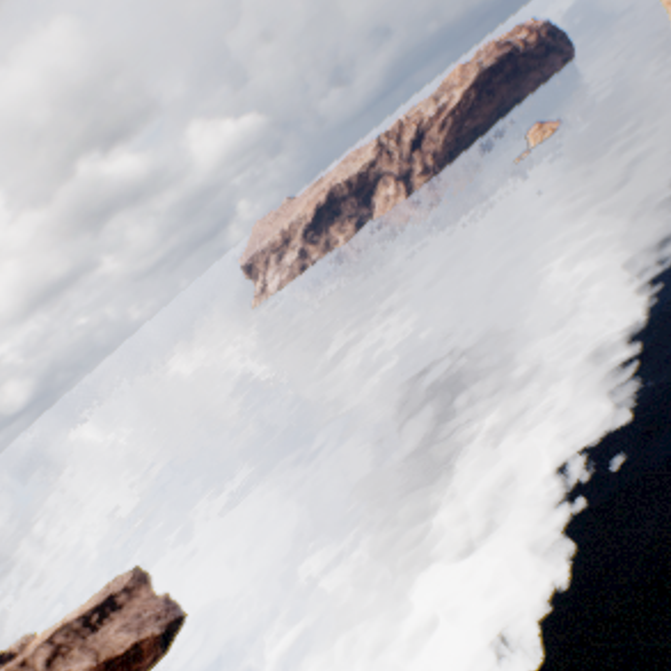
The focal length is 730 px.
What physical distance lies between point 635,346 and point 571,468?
13.4 m

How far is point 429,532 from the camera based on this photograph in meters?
55.2

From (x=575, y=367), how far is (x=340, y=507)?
2455 cm

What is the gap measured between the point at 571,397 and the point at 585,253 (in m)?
27.5

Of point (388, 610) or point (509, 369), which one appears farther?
point (509, 369)

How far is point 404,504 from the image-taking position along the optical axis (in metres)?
61.1

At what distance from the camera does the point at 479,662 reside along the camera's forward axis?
133ft

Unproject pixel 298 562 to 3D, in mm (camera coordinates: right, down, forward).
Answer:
(-3361, 20943, 64594)

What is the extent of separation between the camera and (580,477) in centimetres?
4921

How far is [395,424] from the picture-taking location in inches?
3003

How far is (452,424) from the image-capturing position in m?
67.7

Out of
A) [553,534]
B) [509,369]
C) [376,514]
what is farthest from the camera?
[509,369]

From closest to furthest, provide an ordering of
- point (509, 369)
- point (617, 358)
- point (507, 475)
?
point (507, 475)
point (617, 358)
point (509, 369)

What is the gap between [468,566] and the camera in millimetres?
48632

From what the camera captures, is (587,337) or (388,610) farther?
(587,337)

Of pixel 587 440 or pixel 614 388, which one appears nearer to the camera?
pixel 587 440

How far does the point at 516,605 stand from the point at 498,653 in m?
3.43

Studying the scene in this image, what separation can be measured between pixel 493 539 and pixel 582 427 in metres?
11.1

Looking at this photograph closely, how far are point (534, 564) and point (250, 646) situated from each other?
26010 mm

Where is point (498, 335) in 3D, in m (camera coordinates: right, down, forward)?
(16.79, 0.58, 78.17)

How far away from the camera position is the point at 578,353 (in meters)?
63.7

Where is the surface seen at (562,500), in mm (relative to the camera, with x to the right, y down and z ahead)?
(14903, 11175, 48340)

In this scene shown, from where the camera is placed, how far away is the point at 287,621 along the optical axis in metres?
57.3
